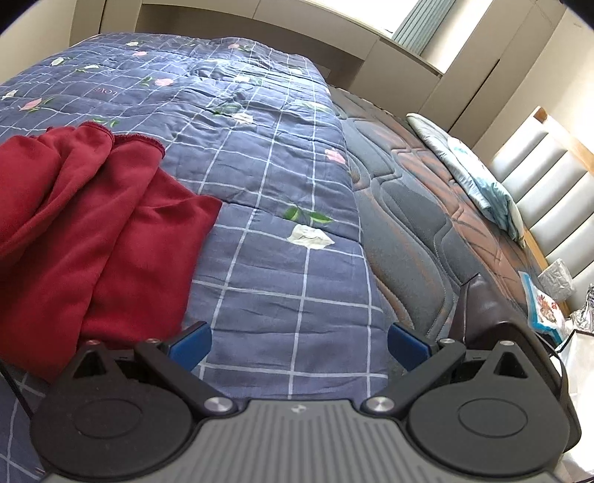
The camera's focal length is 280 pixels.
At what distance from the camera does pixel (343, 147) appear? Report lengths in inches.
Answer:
18.5 inches
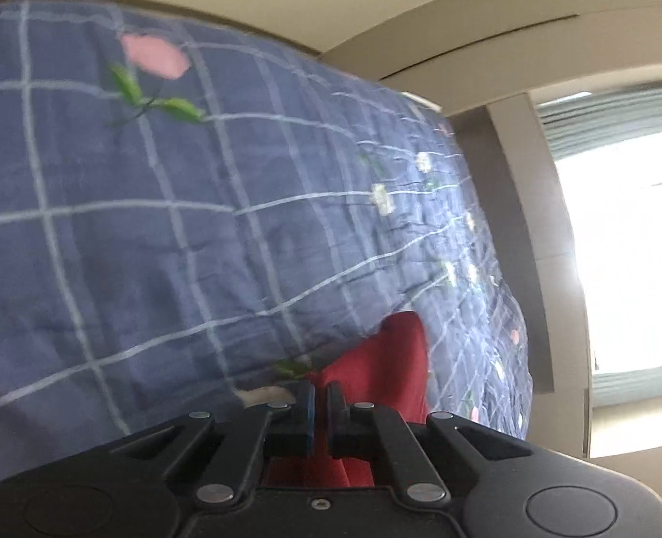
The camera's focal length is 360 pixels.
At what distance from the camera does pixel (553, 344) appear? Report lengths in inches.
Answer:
53.8 inches
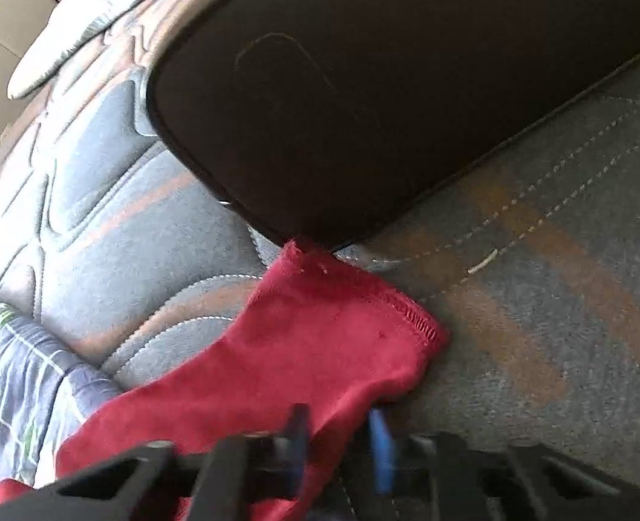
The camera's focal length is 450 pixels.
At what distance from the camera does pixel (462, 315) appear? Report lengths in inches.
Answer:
6.1 inches
